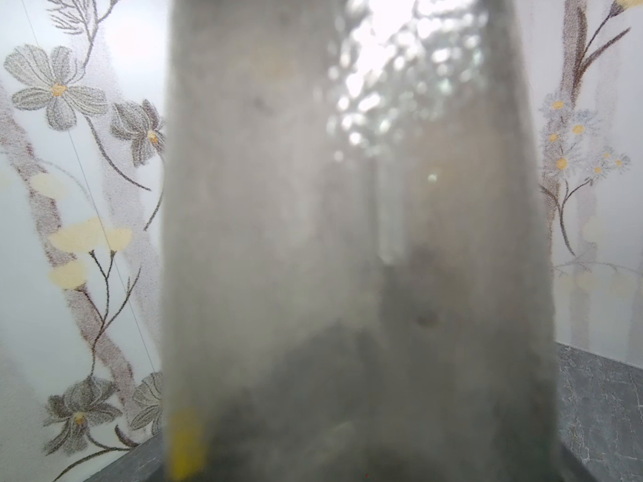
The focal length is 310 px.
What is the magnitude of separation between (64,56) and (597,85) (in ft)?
2.674

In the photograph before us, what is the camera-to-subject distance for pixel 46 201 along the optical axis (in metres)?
0.490

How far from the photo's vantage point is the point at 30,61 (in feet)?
1.528

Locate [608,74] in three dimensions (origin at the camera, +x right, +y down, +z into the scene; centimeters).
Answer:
(48.1, -26.3, 43.4)

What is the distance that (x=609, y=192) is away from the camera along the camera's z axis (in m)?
0.461

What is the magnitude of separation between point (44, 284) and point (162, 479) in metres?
0.540

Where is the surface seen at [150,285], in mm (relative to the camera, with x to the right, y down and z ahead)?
(-279, 69, 574)

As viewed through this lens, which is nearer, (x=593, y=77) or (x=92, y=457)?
(x=593, y=77)

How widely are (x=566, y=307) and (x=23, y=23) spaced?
957 millimetres

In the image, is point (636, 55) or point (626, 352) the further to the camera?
point (626, 352)

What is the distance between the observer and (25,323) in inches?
19.39

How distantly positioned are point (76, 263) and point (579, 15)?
88.0cm

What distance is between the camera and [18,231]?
0.478 m

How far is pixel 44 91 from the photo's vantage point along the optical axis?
18.76 inches

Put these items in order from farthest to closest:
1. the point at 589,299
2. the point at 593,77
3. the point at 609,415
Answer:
the point at 589,299
the point at 593,77
the point at 609,415

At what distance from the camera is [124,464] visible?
50.2cm

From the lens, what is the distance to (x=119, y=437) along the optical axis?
56.7 centimetres

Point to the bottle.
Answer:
(356, 252)
